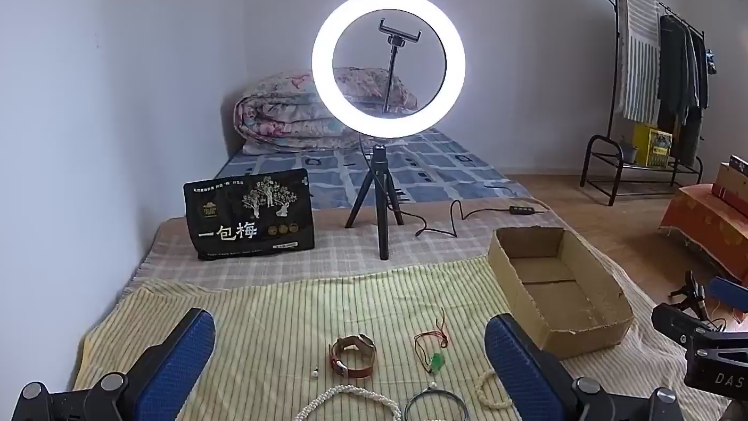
> To slide the black snack bag at [249, 214] to the nearest side edge of the photo, which way should it move, right or left?
left
> Imagine arms parked at each side of the frame. Which arm, left or right, would need to stretch more to reach the striped yellow cloth at [234, 416]?
right
> Making a collage where they overlap and the real depth order is kept, which of the brown-strap watch at [361, 341] or the tripod at [379, 176] goes in front?
the brown-strap watch
> Right or left: which direction should I push the black snack bag at [249, 214] to close its gap with the photo's centre line?
right
> Imagine arms parked at each side of the frame. Which arm, right or left, would need to stretch more to reach the striped yellow cloth at [234, 416]?
right
